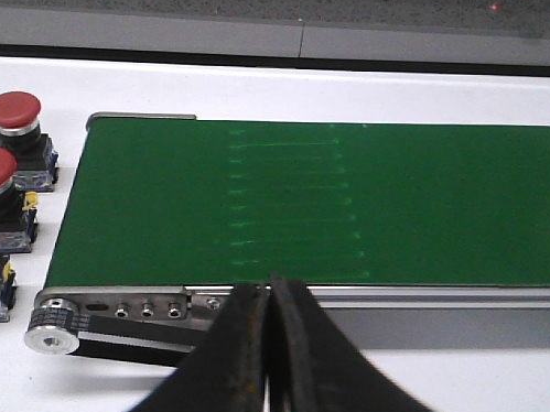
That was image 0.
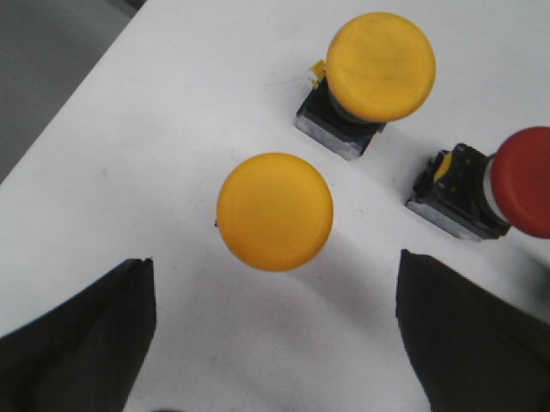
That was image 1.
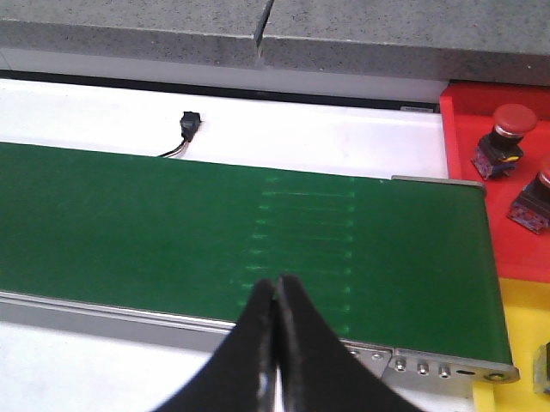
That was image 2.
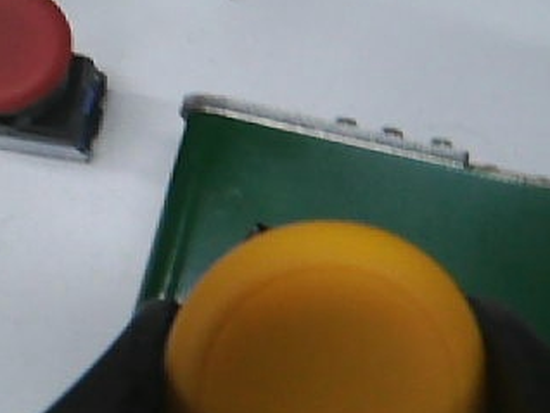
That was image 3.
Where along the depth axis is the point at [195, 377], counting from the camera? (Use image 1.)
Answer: Looks like 198 millimetres.
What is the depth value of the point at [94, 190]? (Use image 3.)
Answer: It's roughly 295 millimetres from the lens.
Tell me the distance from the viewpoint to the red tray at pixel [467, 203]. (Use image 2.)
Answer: The red tray at pixel [467, 203] sits about 350 millimetres away.
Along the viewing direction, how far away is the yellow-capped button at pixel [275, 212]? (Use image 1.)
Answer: About 135 millimetres from the camera.
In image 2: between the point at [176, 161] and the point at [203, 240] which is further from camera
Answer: The point at [176, 161] is deeper.
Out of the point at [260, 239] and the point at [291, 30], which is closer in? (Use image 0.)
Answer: The point at [260, 239] is closer.
